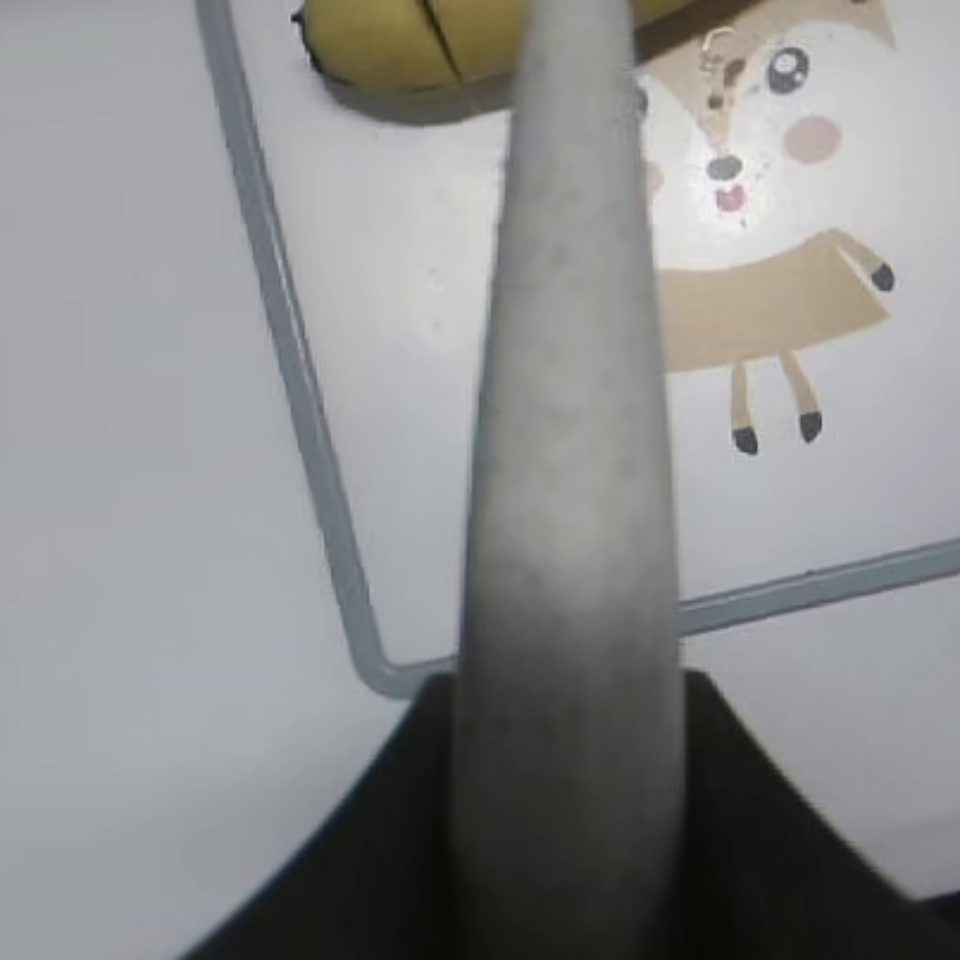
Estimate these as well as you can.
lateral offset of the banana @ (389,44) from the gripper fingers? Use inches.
Left: 1.4 inches
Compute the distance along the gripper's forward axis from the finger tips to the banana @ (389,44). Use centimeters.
17.5 centimeters
